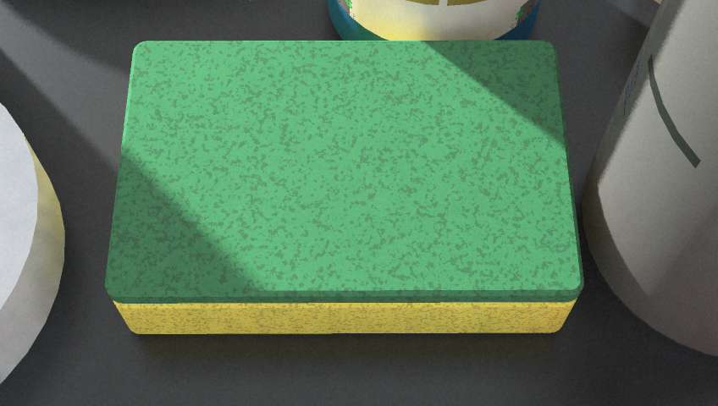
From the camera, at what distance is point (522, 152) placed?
0.763 feet

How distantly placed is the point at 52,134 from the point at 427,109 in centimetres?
10.4

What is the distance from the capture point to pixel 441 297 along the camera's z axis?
0.714ft

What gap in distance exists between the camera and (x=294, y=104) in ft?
0.783

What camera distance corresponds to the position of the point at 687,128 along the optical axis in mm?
181

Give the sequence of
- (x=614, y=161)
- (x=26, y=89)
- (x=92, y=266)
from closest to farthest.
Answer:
(x=614, y=161) < (x=92, y=266) < (x=26, y=89)

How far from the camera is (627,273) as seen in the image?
0.229m

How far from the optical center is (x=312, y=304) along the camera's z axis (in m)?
0.223

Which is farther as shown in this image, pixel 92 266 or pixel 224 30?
pixel 224 30

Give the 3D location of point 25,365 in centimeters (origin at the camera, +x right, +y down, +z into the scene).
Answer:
(-8.0, 3.9, 23.7)

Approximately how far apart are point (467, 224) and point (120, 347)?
0.294 ft

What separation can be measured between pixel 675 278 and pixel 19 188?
151 mm

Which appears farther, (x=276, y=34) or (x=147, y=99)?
(x=276, y=34)

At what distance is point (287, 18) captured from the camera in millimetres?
285

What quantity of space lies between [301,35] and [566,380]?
0.399 ft

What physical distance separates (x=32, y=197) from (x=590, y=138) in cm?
14.5

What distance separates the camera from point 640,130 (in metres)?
0.200

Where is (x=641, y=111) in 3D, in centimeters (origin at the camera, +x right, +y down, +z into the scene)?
(5.7, -1.9, 19.9)

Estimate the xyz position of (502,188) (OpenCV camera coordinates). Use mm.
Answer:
(33, -3, 228)

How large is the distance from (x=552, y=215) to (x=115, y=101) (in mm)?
125

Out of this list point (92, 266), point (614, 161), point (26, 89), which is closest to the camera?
point (614, 161)

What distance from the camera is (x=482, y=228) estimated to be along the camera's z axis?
0.733 ft
